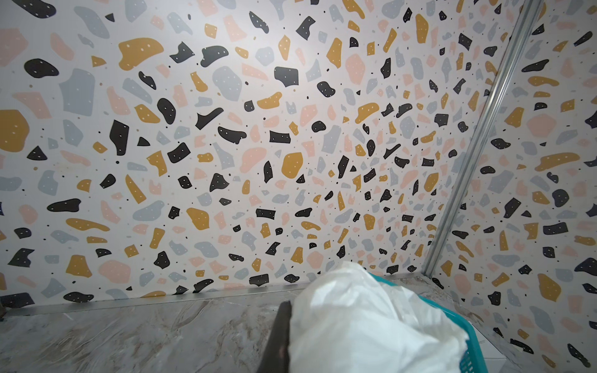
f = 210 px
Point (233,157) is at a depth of 476 millimetres.
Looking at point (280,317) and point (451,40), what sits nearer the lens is point (280,317).
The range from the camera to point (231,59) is 415 millimetres.
